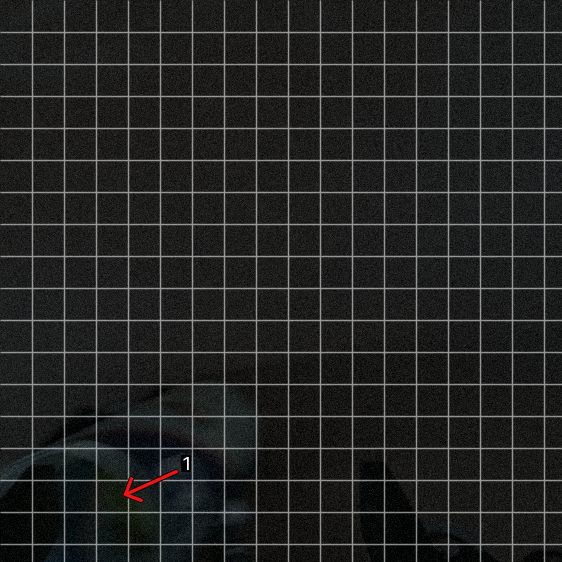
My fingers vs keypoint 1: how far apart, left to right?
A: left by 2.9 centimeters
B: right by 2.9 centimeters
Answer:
A: left by 2.9 centimeters
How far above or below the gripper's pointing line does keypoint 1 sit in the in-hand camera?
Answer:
Down by 1.3 centimeters
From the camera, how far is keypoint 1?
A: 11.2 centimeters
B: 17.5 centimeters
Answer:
B: 17.5 centimeters
